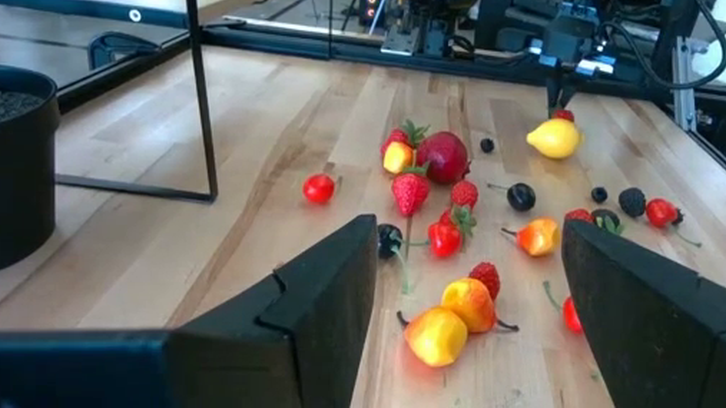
required jaw opening for the lemon = 1.9 inches
the lemon distance from viewpoint = 20.4 inches
